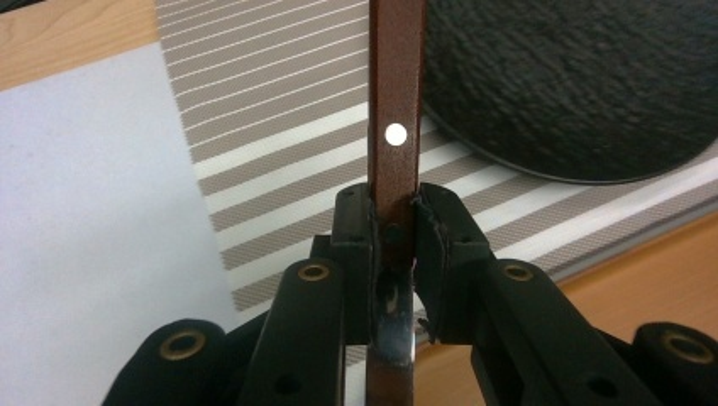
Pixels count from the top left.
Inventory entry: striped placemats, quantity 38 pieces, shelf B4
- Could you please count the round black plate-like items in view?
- There is one round black plate-like item.
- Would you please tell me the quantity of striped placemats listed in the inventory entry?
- 38 pieces
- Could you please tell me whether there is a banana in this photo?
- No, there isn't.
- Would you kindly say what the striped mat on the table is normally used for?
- Protecting the table at meals
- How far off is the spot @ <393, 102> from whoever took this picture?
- 9.0 cm
